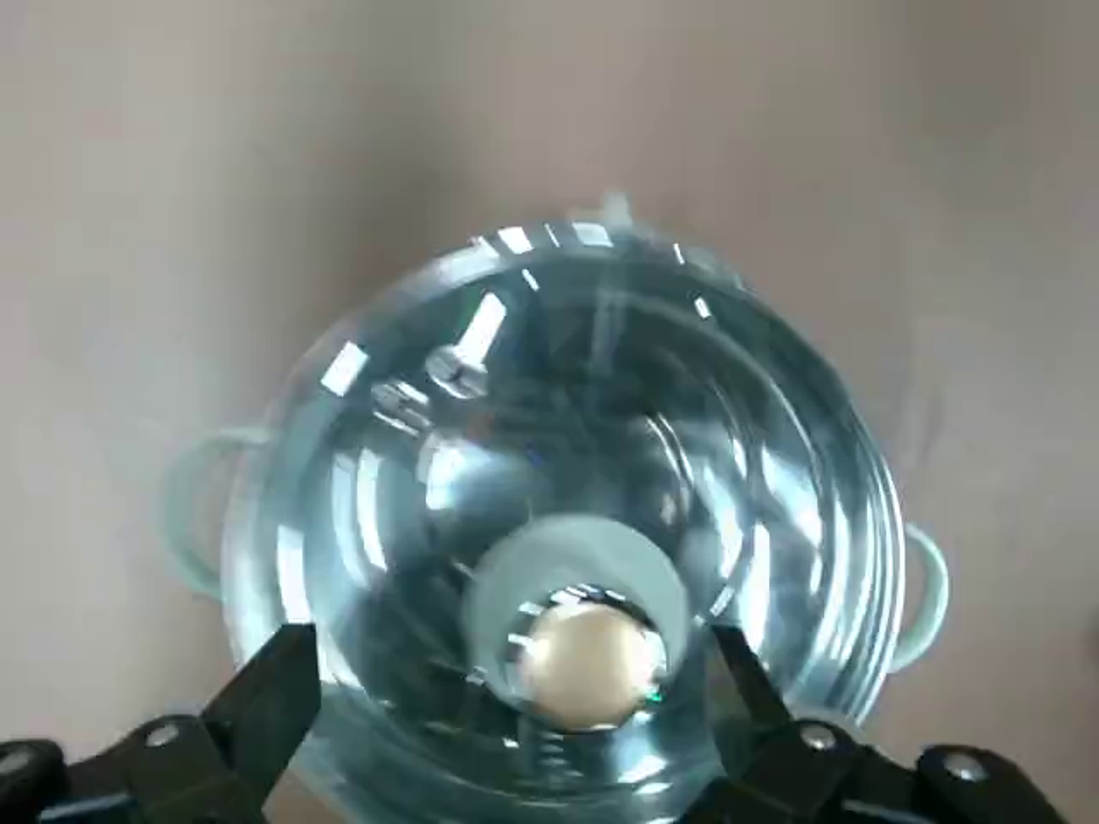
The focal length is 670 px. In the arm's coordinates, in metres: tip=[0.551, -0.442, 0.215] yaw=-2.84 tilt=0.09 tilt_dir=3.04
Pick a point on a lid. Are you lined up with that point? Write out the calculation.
Lid: at (567, 459)
Going straight down, the gripper lands at: (516, 585)
Offset right in the image ~ 0.022 m
Offset up in the image ~ 0.014 m
Image right, in the arm's axes = (cos(yaw), sin(yaw)) = (cos(-2.84), sin(-2.84)) = (-0.955, -0.297)
Image up, in the arm's axes = (-sin(yaw), cos(yaw)) = (0.297, -0.955)
Move = offset right * image right + offset up * image up = 0.022 * (-0.955, -0.297) + 0.014 * (0.297, -0.955) = (-0.017, -0.020) m
Goal = tip + move = (0.551, -0.442) + (-0.017, -0.020) = (0.534, -0.462) m
Length of the move = sqrt((-0.017)**2 + (-0.020)**2) = 0.026 m
Lined up (within 0.02 m)? 0.026 >= 0.02, so no
